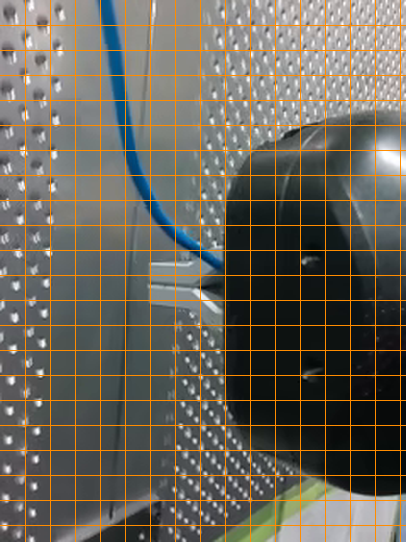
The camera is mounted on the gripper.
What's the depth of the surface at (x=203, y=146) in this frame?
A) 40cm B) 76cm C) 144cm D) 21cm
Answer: A)
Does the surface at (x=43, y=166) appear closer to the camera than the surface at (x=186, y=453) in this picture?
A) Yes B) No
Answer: A)
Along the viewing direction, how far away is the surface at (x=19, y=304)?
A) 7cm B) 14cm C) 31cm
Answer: C)
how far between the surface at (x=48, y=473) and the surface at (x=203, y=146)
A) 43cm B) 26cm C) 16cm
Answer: B)
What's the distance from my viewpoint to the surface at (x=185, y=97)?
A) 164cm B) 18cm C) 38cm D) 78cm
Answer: C)
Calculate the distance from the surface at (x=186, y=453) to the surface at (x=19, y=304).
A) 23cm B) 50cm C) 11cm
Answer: A)
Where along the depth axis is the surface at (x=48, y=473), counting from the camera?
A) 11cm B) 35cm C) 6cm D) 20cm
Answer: B)
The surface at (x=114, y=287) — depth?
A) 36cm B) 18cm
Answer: A)
